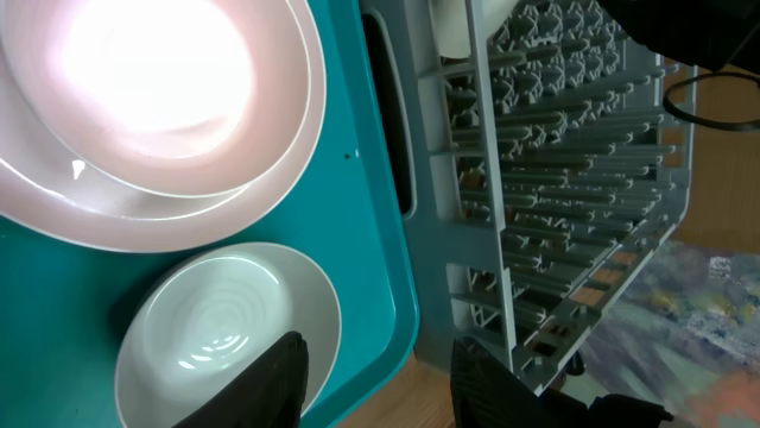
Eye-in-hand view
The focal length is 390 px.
[request] To bring the bowl located at (249, 293) to the plate located at (69, 202), should the robot move it toward the left or the right side of the image? Format: JSON
[reply] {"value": "left"}
[request] Does a forward move of 61 mm take the gripper's fingertips past the bowl located at (249, 293)? Format: JSON
[reply] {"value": false}
[request] With the gripper camera fixed, should the teal tray located at (73, 287) be shifted right or left to centre it horizontally? Format: JSON
[reply] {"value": "right"}
[request] Direction in the image for moving the plate located at (69, 202) to the teal tray located at (73, 287)? Answer up or down. Format: JSON
[reply] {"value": "down"}
